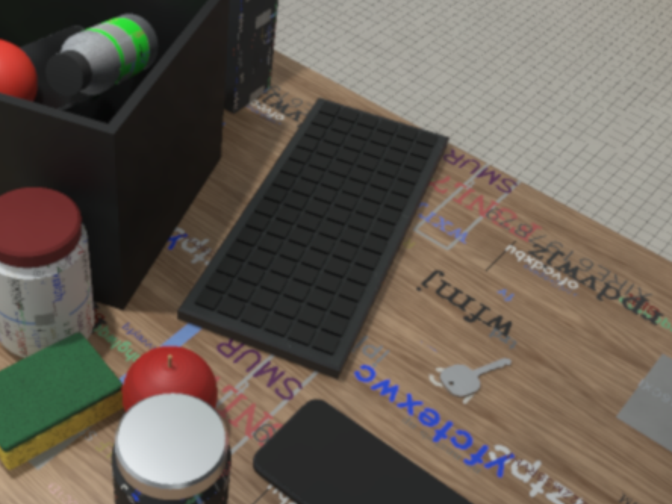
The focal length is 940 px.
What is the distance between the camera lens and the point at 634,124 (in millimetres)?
2402

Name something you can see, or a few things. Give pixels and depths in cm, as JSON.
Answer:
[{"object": "jar", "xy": [37, 268], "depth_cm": 59.4}, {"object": "bottle", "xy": [103, 56], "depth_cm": 66.5}]

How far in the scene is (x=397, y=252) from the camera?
0.778m

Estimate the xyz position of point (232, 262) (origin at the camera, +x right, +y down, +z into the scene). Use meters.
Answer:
(-0.081, 0.008, 0.730)

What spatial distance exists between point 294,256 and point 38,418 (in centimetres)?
24.4

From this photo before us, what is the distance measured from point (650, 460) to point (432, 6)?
2183 mm

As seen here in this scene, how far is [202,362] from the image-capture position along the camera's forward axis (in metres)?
0.614

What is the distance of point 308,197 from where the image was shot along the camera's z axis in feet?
2.606

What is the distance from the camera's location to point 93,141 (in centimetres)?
59.3

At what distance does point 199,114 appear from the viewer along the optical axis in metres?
0.741

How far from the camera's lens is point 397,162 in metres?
0.841

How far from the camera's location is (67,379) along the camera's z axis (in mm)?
618

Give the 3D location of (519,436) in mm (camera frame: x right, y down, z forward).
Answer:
(128, 130, 671)
